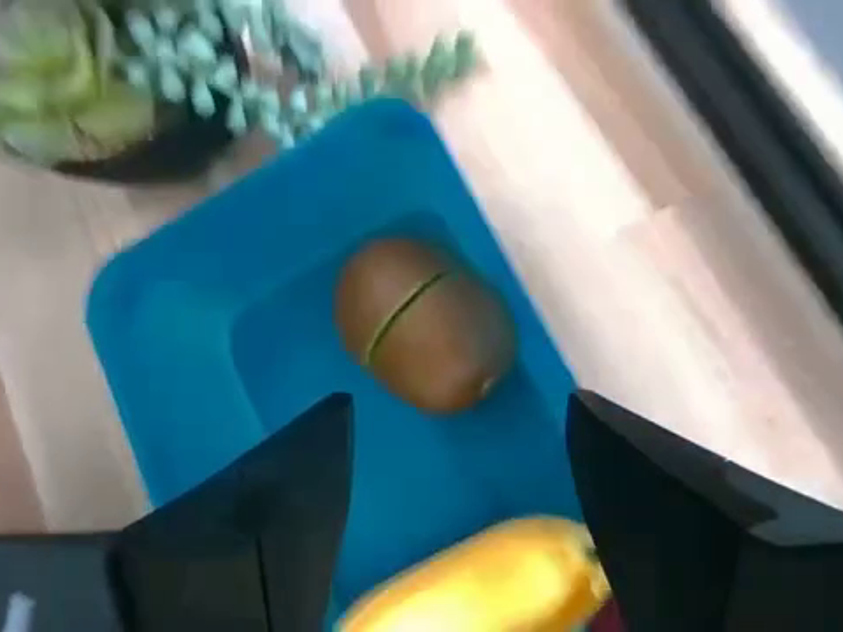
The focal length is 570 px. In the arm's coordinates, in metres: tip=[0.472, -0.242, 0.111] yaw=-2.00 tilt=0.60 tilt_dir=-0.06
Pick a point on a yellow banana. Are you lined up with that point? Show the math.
Yellow banana: pixel (494, 566)
Spot straight below the gripper: (510, 423)
Offset right in the picture ≈ -0.004 m
Offset up in the picture ≈ -0.042 m
Picture right, in the arm's axes = (cos(yaw), sin(yaw)) = (cos(-2.00), sin(-2.00)) = (-0.416, -0.909)
Picture up, in the arm's axes = (-sin(yaw), cos(yaw)) = (0.909, -0.416)
Move = offset right × picture right + offset up × picture up = -0.004 × (-0.416, -0.909) + (-0.042) × (0.909, -0.416) = (-0.037, 0.021) m
Target = tip + move = (0.472, -0.242) + (-0.037, 0.021) = (0.435, -0.221) m
Length of the move = √((-0.037)² + 0.021²) = 0.043 m
Lined up (within 0.02 m)? 0.043 ≥ 0.02, so no
